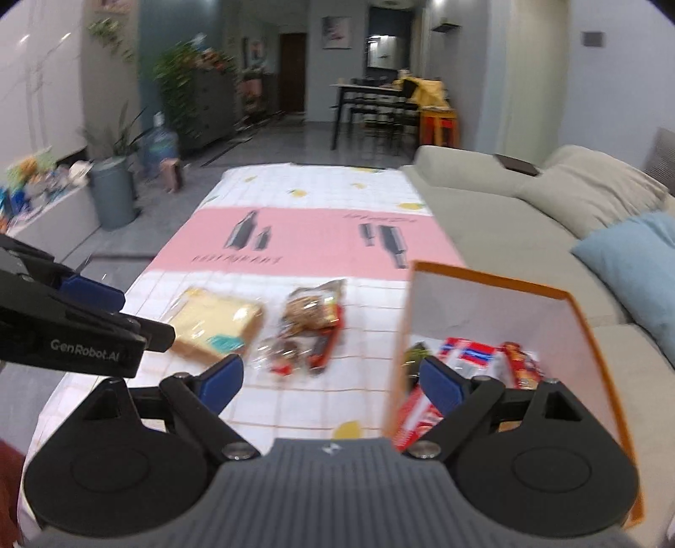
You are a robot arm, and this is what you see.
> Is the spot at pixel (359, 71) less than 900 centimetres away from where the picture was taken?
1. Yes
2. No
1.
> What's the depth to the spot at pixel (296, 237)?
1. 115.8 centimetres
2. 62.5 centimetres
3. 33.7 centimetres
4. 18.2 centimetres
2.
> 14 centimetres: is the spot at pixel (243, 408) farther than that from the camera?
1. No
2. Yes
2.
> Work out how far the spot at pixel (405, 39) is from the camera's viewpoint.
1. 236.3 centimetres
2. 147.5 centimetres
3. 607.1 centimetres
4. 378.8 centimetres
4.
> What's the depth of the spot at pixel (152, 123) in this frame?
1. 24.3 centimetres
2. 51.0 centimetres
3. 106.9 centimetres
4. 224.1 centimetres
4.
